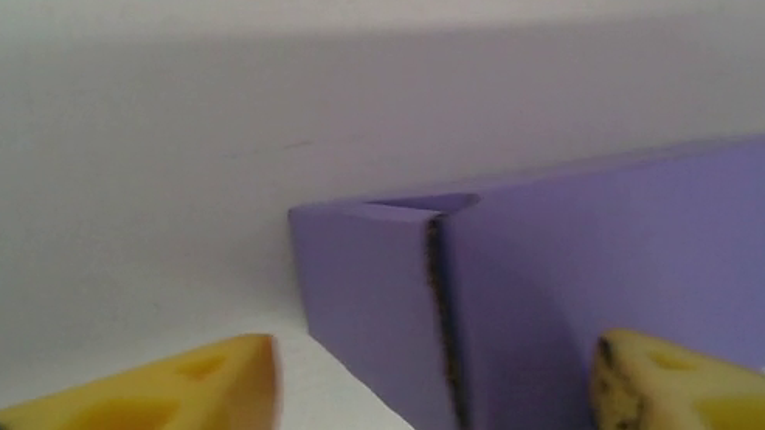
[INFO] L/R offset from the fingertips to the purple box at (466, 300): 0.4 cm to the right.
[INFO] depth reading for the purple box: 9.3 cm.
